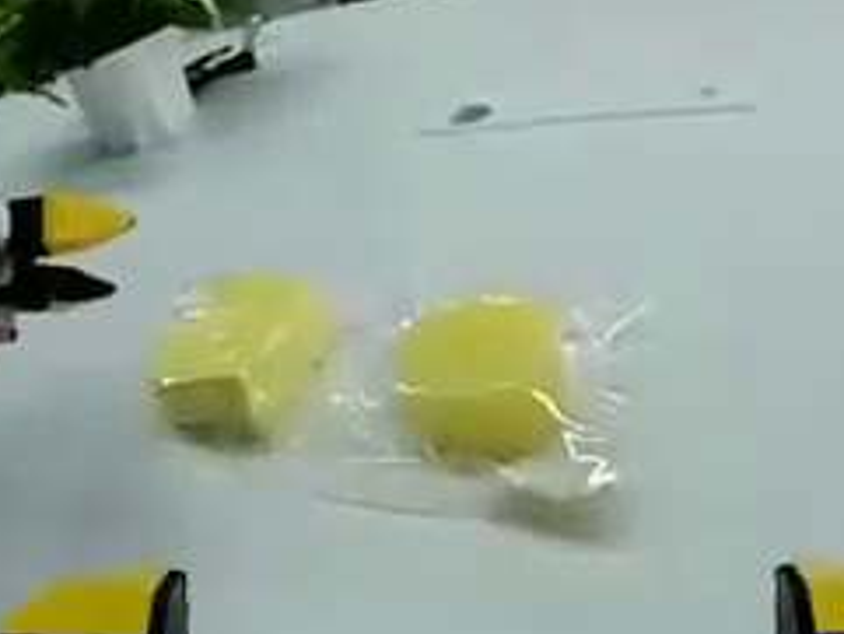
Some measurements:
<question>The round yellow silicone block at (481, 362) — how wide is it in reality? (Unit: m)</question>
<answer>0.074 metres.</answer>
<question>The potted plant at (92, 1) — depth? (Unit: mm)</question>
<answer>708 millimetres.</answer>
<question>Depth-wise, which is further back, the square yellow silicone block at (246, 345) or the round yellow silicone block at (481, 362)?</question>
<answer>The square yellow silicone block.</answer>
